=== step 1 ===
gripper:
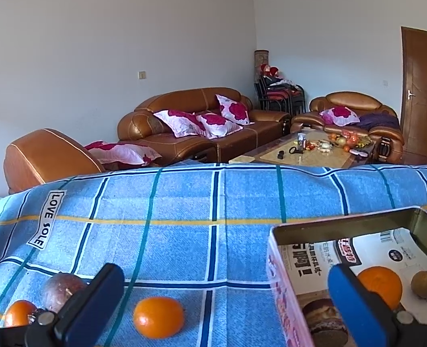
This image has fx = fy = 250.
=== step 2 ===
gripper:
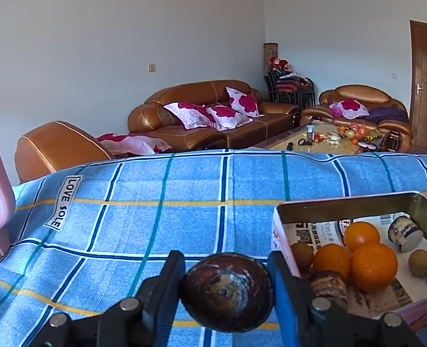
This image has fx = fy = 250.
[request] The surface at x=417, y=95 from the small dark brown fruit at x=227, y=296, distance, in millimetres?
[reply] 4335 mm.
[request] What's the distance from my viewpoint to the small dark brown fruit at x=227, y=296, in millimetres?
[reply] 89 mm.
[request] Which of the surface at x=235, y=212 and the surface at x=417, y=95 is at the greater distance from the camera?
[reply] The surface at x=417, y=95.
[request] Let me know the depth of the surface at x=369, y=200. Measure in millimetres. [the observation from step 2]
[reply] 236 mm.
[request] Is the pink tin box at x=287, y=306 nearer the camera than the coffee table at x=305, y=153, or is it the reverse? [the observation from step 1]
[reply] The pink tin box.
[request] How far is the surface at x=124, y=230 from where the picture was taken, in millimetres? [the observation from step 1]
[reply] 268 mm.
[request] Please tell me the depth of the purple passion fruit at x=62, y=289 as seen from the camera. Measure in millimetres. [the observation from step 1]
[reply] 151 mm.
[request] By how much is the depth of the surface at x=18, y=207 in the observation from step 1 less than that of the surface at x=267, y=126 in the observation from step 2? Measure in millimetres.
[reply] 2313 mm.
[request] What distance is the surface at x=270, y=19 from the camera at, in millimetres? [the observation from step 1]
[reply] 3786 mm.
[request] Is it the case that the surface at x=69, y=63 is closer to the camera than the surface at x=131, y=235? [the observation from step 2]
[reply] Nope.
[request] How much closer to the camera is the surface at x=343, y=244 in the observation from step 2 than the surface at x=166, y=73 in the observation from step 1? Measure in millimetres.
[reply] 2492 mm.
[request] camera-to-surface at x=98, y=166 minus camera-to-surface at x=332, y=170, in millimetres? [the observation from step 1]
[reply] 652 mm.
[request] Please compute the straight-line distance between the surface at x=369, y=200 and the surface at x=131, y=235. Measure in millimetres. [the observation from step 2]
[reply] 277 mm.
